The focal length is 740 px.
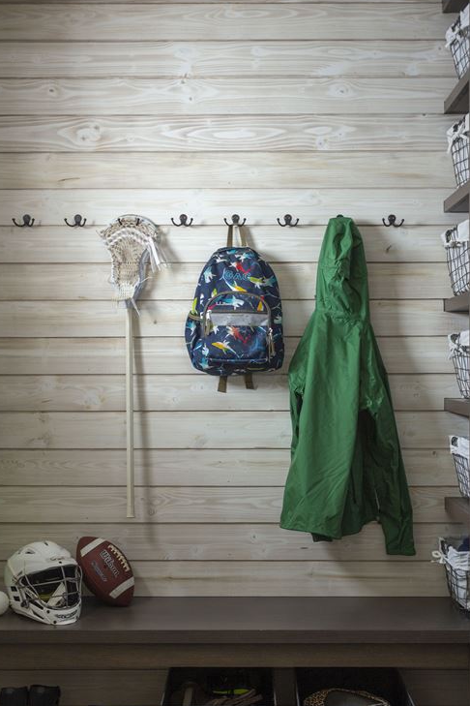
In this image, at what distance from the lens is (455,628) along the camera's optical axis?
2.30 m

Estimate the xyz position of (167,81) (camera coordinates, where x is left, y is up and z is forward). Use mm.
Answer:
(242, 974, 2651)

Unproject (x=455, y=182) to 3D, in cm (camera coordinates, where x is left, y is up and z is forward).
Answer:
(-78, 60, 264)

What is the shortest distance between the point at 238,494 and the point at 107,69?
1597 millimetres

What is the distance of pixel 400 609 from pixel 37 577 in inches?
47.6

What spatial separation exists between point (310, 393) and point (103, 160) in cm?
112

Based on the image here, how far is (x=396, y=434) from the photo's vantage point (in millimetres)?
2525

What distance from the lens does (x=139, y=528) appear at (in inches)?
103

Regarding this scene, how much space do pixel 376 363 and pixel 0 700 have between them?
65.3 inches

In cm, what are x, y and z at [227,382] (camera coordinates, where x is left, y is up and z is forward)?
(3, -10, 264)

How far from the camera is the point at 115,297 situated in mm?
2607

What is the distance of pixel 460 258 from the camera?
7.93 ft

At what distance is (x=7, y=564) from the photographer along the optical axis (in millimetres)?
2435

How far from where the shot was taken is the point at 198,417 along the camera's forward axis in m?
2.63

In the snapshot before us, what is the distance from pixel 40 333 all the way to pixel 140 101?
0.91m

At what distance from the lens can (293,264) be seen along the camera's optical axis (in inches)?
104

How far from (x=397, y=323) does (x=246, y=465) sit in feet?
2.43

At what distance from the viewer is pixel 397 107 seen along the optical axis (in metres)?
2.66
